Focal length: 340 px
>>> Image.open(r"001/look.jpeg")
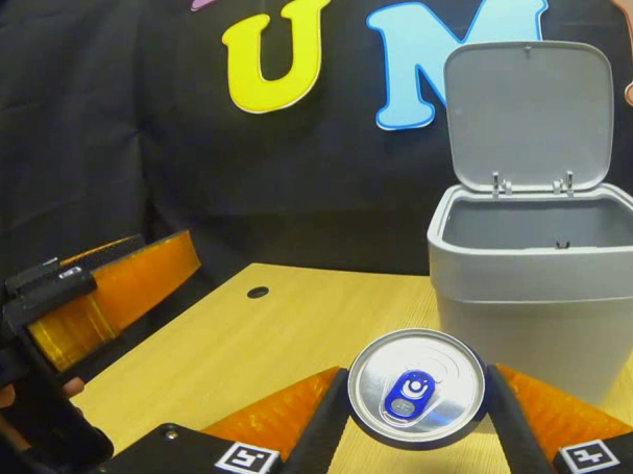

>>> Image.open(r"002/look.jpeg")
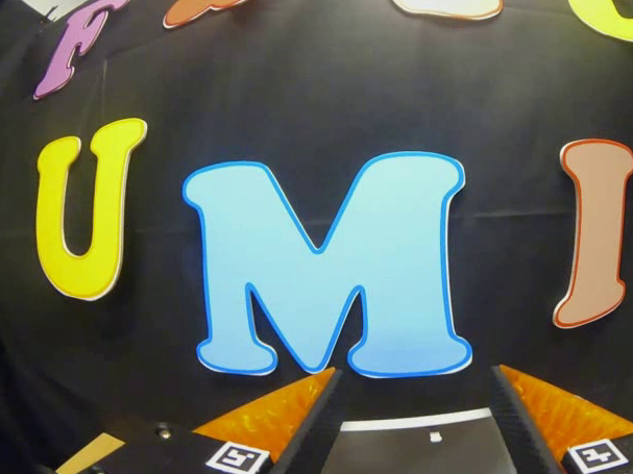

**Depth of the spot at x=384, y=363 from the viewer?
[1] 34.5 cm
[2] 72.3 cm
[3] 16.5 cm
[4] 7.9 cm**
1

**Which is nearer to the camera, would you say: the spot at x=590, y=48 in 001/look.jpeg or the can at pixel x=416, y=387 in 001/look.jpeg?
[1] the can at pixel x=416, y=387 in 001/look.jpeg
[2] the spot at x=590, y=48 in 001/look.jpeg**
1

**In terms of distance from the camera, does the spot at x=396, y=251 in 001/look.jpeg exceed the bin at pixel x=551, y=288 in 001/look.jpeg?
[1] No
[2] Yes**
2

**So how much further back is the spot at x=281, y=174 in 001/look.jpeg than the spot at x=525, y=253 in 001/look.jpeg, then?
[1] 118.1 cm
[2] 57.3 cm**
2

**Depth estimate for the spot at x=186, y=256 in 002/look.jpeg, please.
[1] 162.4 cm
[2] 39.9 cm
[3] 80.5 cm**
2

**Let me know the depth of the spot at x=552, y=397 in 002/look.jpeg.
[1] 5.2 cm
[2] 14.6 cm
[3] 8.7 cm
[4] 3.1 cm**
3

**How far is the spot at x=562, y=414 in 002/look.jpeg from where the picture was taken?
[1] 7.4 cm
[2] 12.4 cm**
1

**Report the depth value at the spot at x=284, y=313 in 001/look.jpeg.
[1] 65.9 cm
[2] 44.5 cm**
1

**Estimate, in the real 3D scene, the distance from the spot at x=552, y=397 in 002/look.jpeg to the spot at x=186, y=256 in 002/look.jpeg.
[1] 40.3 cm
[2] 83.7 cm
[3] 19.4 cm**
1

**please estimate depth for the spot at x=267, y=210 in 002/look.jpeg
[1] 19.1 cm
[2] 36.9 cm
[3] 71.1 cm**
2

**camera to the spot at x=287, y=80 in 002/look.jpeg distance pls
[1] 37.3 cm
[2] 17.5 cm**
1

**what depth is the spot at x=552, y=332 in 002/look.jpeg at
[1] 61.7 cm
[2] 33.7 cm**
2

